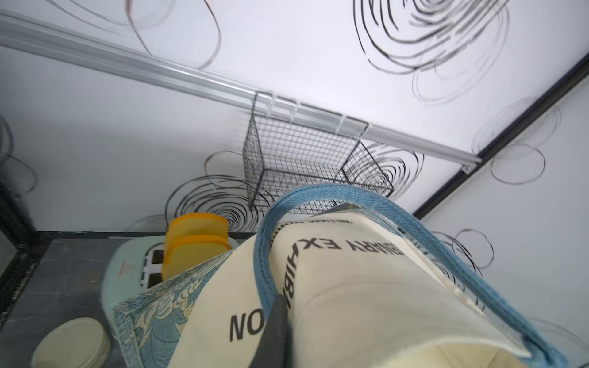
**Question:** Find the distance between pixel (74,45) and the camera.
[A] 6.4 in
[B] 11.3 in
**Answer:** [B]

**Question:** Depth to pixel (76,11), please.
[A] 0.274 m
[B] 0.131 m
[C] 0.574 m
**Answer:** [A]

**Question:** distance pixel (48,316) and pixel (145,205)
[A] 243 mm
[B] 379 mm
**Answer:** [A]

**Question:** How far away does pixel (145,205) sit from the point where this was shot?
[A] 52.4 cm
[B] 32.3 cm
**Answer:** [A]

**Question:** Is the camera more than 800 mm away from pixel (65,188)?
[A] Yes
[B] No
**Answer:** [B]

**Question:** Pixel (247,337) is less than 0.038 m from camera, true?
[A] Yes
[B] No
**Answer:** [B]

